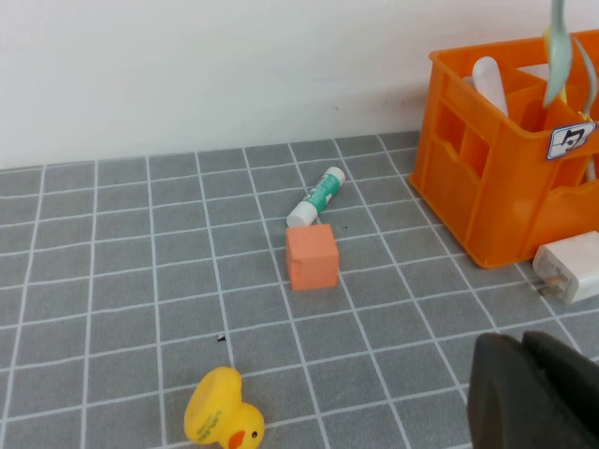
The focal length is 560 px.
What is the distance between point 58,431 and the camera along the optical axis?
0.376m

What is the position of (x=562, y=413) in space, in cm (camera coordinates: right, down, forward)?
(3.7, 2.5, 7.9)

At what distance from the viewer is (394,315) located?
45.2 cm

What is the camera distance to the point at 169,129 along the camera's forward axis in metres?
0.612

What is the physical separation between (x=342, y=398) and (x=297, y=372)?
0.037 m

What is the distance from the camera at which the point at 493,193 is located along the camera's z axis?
0.443 m

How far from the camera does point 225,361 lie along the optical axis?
1.371 ft

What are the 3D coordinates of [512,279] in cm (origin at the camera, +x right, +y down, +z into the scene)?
(18.3, 4.0, 48.3)

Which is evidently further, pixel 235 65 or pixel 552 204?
pixel 235 65

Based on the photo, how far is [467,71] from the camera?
502 millimetres

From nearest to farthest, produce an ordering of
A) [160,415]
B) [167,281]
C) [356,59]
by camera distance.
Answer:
[160,415]
[167,281]
[356,59]

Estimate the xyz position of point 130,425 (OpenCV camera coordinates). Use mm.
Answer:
(-110, 129, 379)

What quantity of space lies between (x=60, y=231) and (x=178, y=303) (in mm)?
152

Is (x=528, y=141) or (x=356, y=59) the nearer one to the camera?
(x=528, y=141)

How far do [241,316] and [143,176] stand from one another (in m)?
0.225

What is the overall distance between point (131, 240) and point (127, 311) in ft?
0.285

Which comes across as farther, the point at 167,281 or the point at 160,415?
the point at 167,281

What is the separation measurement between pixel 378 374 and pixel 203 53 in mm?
353

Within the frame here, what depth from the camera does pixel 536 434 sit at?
0.074 metres

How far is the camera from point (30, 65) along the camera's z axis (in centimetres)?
54.1

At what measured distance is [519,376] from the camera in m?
0.090

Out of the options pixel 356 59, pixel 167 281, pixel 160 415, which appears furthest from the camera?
pixel 356 59

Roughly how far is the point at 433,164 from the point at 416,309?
0.483 feet
